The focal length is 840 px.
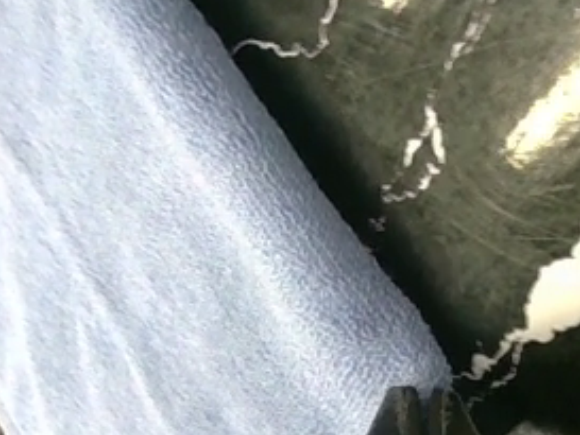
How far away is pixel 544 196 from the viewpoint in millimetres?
128

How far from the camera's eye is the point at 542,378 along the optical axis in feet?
0.442

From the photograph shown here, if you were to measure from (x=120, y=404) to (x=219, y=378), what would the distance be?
0.061 m

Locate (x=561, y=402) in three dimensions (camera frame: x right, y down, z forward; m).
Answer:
(0.045, 0.031, 0.133)

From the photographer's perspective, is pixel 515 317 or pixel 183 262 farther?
pixel 183 262

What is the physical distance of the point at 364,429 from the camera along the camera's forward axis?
155 millimetres

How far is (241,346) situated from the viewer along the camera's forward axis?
189 millimetres

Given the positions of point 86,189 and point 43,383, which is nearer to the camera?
point 86,189

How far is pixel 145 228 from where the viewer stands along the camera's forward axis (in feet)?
0.700

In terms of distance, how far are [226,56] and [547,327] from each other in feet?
0.301

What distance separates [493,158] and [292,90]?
0.053 meters

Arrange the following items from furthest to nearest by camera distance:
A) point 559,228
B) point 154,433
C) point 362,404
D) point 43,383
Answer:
point 43,383, point 154,433, point 362,404, point 559,228

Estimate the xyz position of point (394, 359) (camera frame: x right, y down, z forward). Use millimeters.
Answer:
(19, 26, 151)

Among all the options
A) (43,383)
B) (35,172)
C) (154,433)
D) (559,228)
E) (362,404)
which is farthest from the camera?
(43,383)

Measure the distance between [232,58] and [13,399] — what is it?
0.171 metres

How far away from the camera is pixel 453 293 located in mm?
148

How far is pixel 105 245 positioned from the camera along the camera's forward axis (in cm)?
23.4

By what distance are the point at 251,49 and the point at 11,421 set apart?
185 millimetres

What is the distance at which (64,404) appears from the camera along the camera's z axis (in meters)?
0.276

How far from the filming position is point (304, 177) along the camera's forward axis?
0.556ft

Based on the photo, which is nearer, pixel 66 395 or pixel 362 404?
pixel 362 404

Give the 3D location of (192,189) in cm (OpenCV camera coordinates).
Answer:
(-2.1, -0.6, 19.0)

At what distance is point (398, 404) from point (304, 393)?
0.139ft
